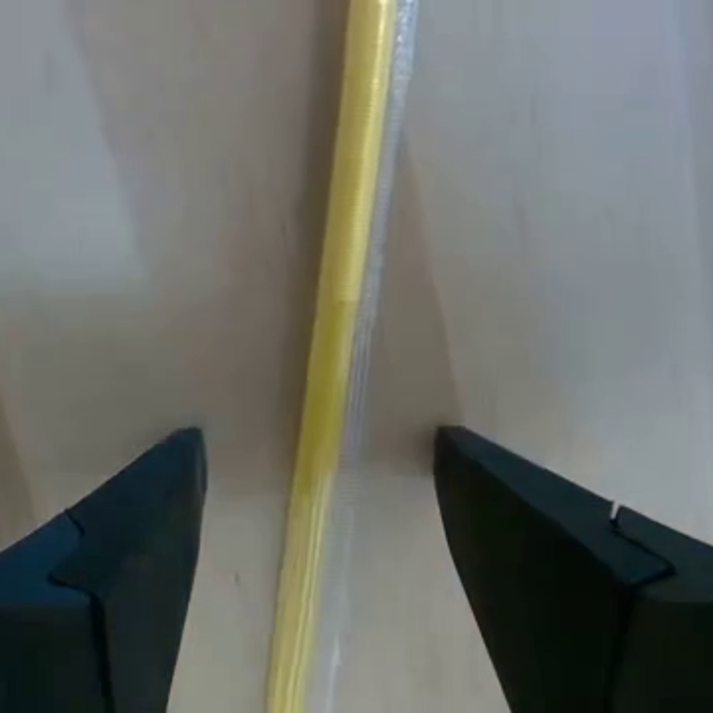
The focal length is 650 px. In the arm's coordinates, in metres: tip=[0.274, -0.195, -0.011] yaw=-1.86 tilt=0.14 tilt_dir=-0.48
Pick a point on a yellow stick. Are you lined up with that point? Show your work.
Yellow stick: at (329, 357)
Spot straight below the gripper: (333, 463)
Error right in the picture ≈ 0.000 m
Error up in the picture ≈ 0.019 m
Picture right, in the arm's axes = (cos(yaw), sin(yaw)) = (cos(-1.86), sin(-1.86)) = (-0.285, -0.958)
Picture up, in the arm's axes = (-sin(yaw), cos(yaw)) = (0.958, -0.285)
Move = error right * picture right + error up * picture up = 0.000 * (-0.285, -0.958) + 0.019 * (0.958, -0.285) = (0.018, -0.005) m
New position = tip + move = (0.274, -0.195) + (0.018, -0.005) = (0.292, -0.200) m
Distance to move = sqrt(0.018^2 + (-0.005)^2) = 0.019 m
Lined up (within 0.02 m)? 0.019 < 0.02, so yes
